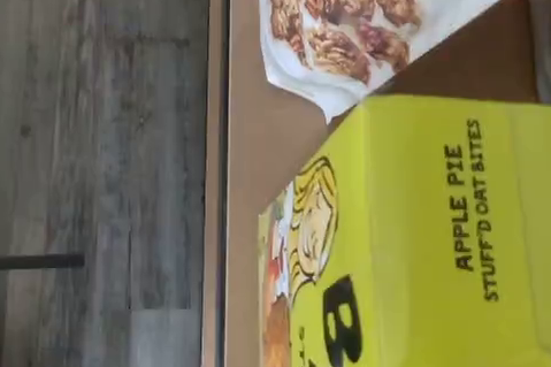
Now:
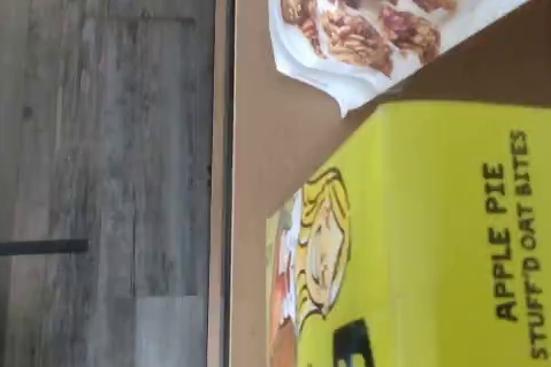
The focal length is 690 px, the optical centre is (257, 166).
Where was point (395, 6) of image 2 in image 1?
[370, 22]
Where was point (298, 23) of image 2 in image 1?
[286, 38]
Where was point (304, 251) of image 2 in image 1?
[296, 233]
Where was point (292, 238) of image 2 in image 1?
[285, 225]
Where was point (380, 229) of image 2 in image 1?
[351, 199]
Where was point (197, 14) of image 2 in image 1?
[191, 35]
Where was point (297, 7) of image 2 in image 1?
[285, 24]
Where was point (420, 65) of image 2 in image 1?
[393, 73]
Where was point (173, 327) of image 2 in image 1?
[167, 340]
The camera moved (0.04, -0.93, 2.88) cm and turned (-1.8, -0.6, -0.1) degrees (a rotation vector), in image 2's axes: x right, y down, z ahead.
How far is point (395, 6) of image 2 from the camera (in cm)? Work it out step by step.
Match in image 1: (370, 22)
Lens distortion: small
Corrected for the turn = (370, 22) rotated by (1.8, 0.6, 0.1) degrees = (379, -1)
Shift in x = 379 - 395 = -16 px
Pixels from centre = 379 - 257 = 122 px
Depth = (focal length · move right - pixels from centre · move ahead) / shift = (690 · 0.04 - 122 · 2.88) / (-16) = (27.6 - 351.36) / (-16) = -323.76 / (-16) = 20.2 cm
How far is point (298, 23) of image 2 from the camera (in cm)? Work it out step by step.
Match in image 1: (286, 38)
Lens distortion: small
Corrected for the turn = (286, 38) rotated by (1.8, 0.6, 0.1) degrees = (294, 15)
Shift in y = 15 - 23 = -8 px, too small to triangulate
Depth ≈ 25.9 cm
